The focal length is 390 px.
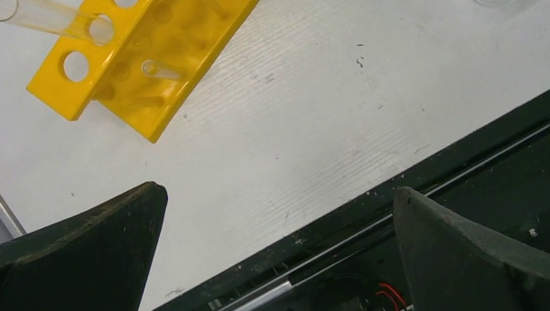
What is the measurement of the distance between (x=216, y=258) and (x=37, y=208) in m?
0.184

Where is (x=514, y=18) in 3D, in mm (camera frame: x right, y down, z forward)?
(214, -123, 336)

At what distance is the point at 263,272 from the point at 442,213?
314mm

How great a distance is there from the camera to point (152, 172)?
1.248 feet

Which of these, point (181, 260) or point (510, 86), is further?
point (181, 260)

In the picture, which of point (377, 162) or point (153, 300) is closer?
point (377, 162)

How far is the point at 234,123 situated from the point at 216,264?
0.466ft

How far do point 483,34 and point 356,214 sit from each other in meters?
0.202

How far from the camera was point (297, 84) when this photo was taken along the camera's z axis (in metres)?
0.359

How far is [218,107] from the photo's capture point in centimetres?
36.7

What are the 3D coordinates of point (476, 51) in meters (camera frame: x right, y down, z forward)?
(0.183, -0.094, 0.343)

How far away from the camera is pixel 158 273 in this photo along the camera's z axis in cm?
39.6

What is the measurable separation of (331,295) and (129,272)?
0.258 m

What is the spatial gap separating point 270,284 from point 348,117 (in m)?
0.183

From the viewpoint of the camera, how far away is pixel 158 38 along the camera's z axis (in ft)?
1.092

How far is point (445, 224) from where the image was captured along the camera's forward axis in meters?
0.098

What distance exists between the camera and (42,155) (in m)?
0.385

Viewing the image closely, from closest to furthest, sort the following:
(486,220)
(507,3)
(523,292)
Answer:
(523,292) → (507,3) → (486,220)

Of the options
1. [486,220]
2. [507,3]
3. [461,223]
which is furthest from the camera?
[486,220]

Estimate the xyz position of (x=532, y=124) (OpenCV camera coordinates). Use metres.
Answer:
(0.242, -0.029, 0.355)

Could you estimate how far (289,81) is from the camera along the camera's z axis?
0.359 metres

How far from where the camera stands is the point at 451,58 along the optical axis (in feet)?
1.134
